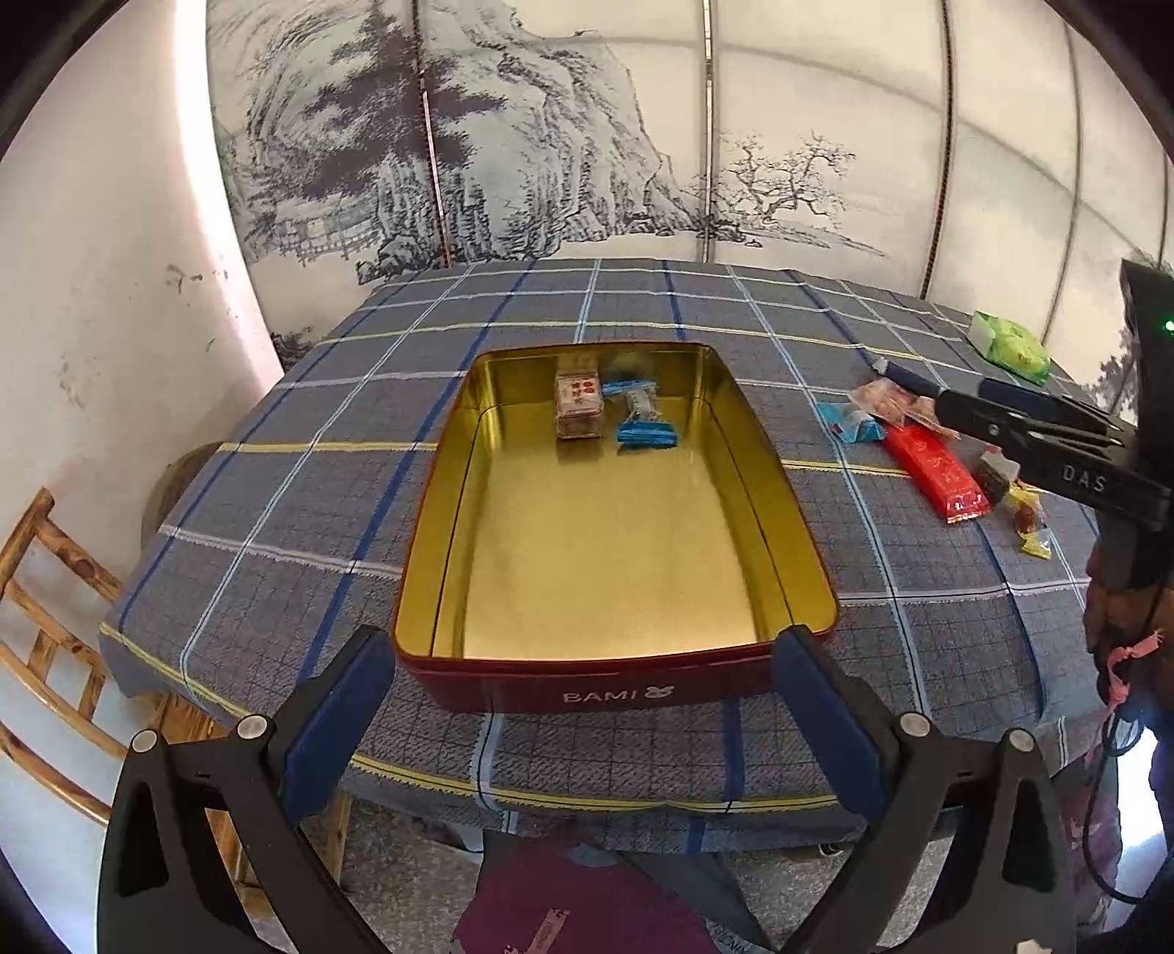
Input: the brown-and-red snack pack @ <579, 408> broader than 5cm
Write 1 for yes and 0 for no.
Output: 0
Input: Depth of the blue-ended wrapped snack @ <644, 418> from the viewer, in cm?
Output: 30.2cm
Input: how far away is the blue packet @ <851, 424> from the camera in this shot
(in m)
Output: 0.288m
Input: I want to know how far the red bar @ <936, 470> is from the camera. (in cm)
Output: 26.0cm
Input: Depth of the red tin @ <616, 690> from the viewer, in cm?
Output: 16.3cm
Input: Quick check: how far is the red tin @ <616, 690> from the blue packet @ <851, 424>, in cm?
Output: 25.7cm
